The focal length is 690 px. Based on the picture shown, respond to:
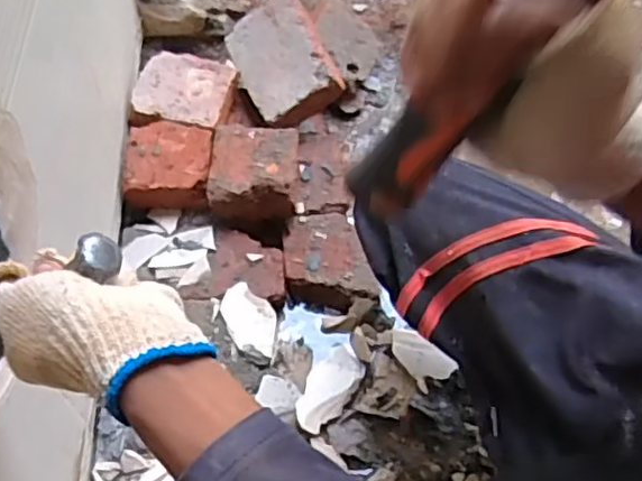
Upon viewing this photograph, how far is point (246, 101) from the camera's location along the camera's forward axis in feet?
2.933

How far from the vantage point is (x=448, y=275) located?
57.1 cm

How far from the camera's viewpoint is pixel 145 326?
318 mm

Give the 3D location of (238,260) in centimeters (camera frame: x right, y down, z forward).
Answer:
(-9.9, 2.3, 80.2)

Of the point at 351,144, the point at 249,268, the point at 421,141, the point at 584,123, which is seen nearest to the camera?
the point at 584,123

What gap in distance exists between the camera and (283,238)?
823 millimetres

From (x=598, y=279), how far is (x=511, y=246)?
0.064 m

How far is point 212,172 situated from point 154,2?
0.996 ft

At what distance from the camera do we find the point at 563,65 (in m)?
0.255

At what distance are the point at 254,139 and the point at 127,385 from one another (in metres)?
0.551

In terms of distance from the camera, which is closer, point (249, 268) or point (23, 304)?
point (23, 304)

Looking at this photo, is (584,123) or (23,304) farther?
(23,304)

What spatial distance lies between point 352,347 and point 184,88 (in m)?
0.380

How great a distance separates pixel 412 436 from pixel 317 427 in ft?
0.337

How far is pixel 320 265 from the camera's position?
80.2 centimetres

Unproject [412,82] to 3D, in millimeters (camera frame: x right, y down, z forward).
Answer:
(36, -65, 289)

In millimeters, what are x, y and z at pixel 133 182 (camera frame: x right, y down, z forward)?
(-222, -69, 786)

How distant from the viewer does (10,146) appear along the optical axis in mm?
481

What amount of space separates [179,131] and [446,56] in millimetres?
603

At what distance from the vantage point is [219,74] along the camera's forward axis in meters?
0.860

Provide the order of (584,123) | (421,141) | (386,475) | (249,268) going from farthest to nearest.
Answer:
(249,268) > (386,475) > (421,141) > (584,123)

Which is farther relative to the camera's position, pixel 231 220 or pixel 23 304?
pixel 231 220

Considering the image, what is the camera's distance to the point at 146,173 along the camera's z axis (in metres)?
0.791
